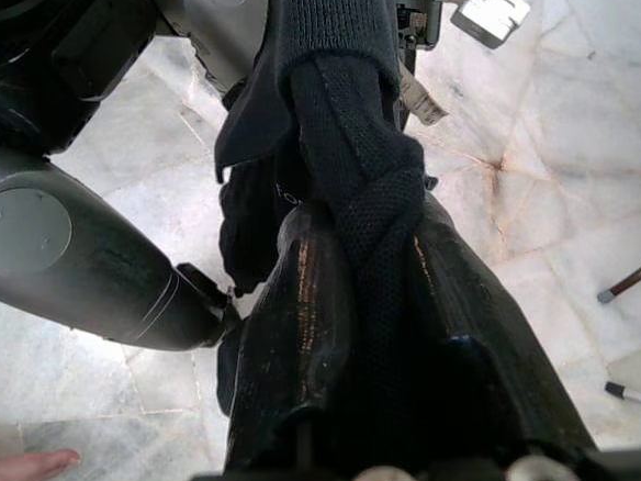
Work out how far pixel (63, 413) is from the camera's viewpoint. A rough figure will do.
32 inches
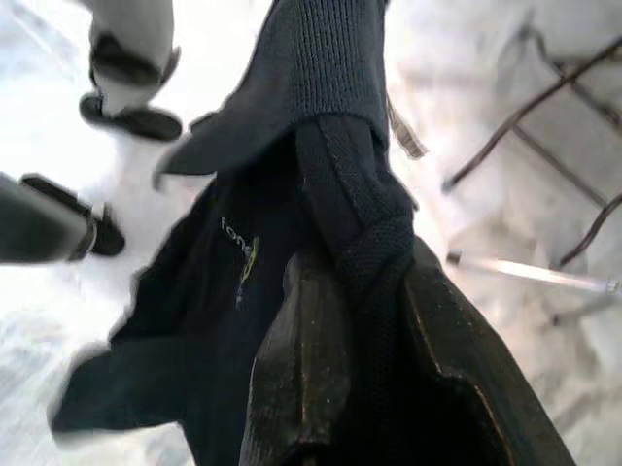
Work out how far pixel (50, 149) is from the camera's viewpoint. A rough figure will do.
29 inches
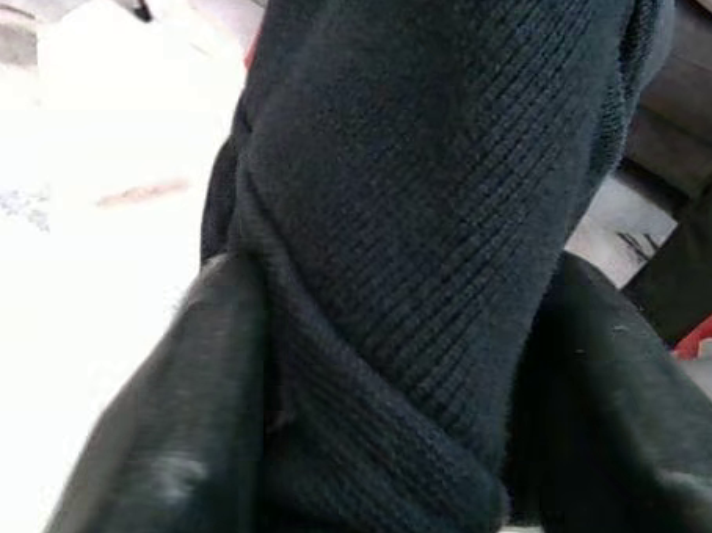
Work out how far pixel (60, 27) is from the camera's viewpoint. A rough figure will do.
47 inches
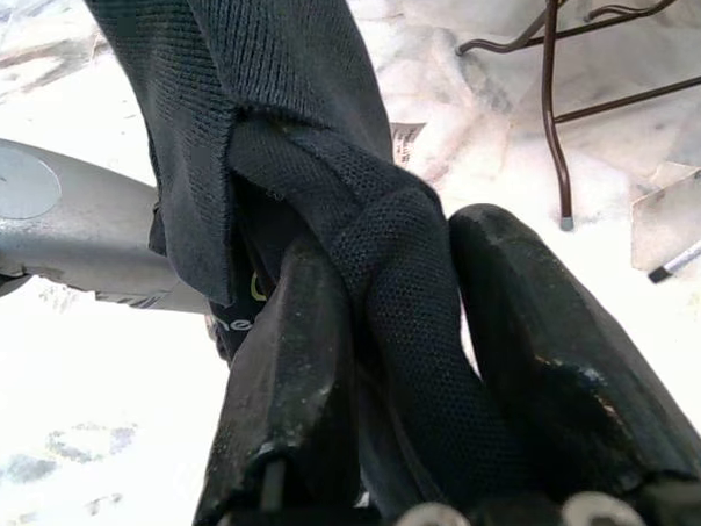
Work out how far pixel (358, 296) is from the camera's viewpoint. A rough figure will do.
3 inches
